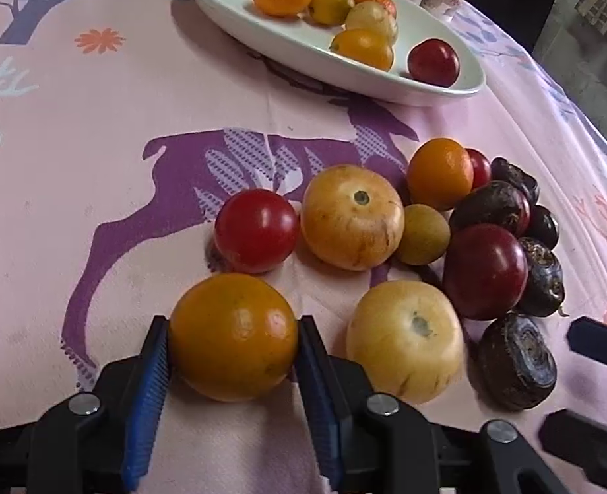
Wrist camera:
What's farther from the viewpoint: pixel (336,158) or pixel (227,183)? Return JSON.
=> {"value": "pixel (336,158)"}
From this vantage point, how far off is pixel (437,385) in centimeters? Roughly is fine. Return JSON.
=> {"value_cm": 12}
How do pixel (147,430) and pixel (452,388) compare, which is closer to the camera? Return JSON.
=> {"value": "pixel (147,430)"}
